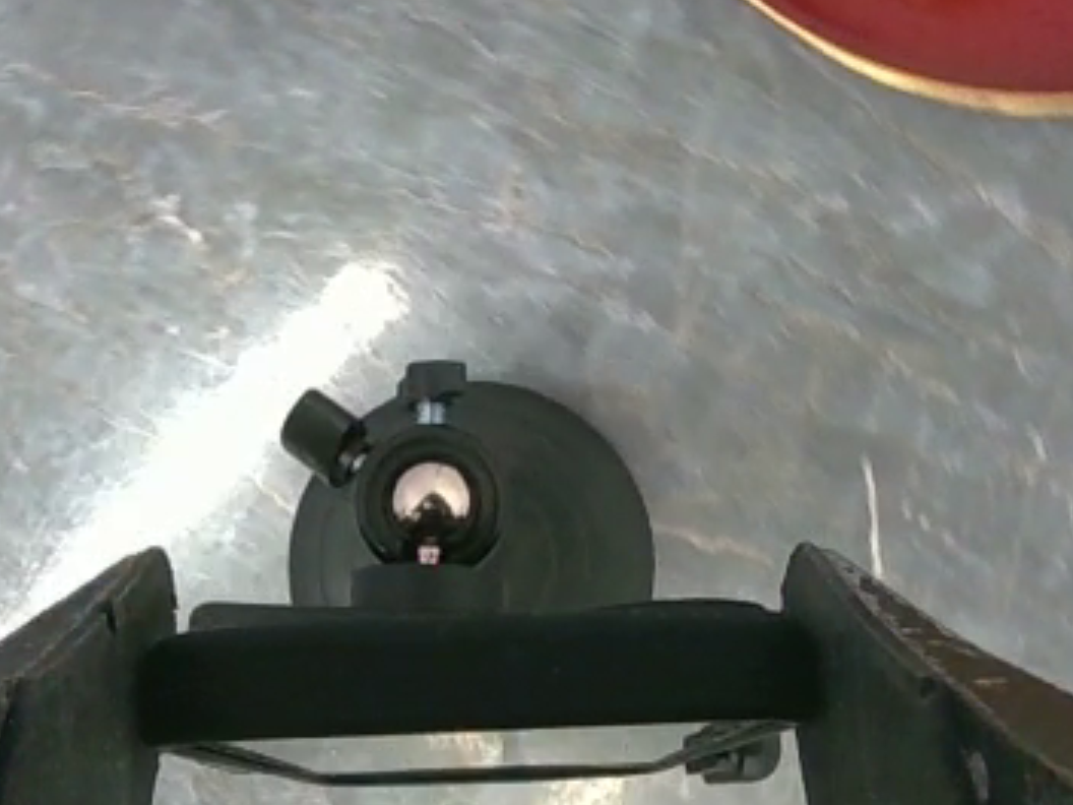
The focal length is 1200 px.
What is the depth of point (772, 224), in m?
0.389
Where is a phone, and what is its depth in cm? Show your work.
Pixel: (477, 678)
Endpoints: (475, 618), (480, 730)
Apparent size = √((480 - 475)² + (730 - 618)²) = 112 px
Physical size ≈ 1.2 cm
Distance = focal length × physical size / apparent size = 1200 × 1.2 / 112 = 12.9 cm
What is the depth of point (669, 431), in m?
0.394
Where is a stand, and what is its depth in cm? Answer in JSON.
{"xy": [550, 519], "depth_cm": 35.8}
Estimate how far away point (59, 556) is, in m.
0.397
